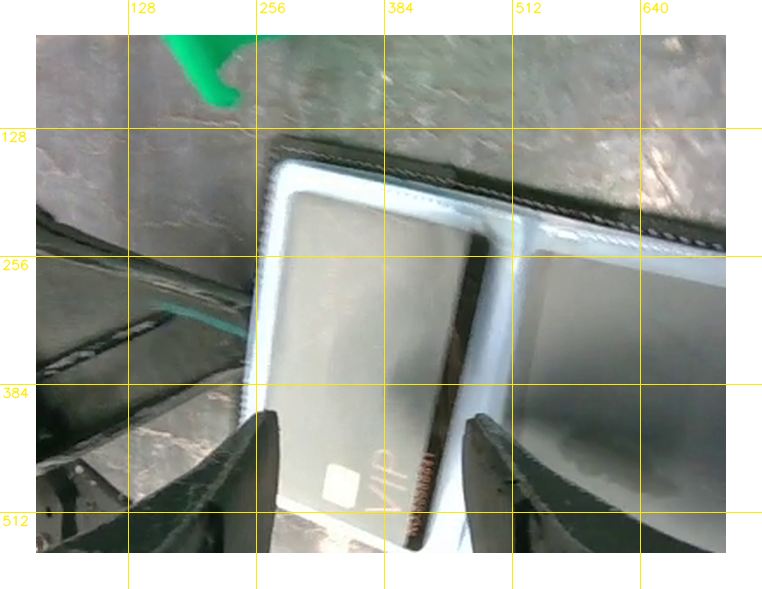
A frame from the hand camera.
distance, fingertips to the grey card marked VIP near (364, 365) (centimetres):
2.9
